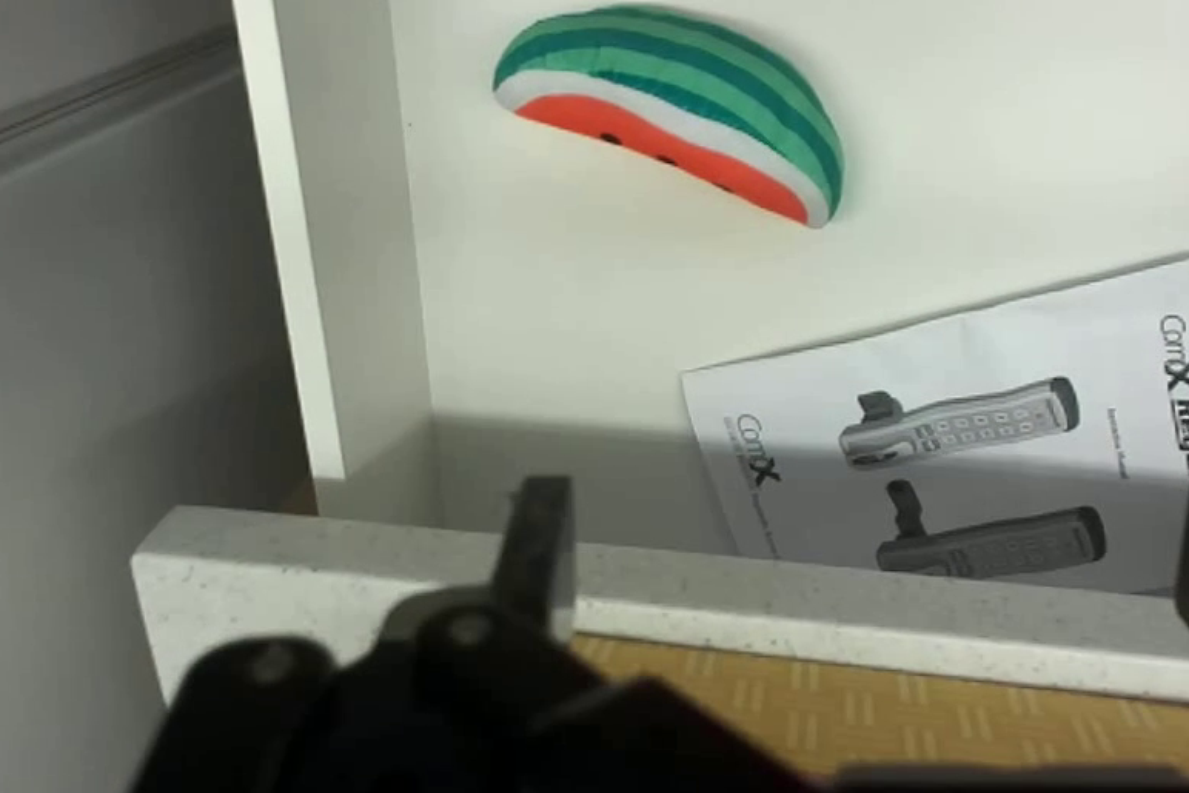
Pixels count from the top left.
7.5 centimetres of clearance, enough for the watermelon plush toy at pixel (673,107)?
Yes
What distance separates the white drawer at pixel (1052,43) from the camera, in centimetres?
I'd say 39.6 centimetres.
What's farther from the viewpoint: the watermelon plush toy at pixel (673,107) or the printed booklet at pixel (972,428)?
The farther one is the printed booklet.
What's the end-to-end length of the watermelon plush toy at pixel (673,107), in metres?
My estimate is 0.127 metres.
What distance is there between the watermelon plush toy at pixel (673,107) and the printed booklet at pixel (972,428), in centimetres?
About 18.3 centimetres, straight-line.
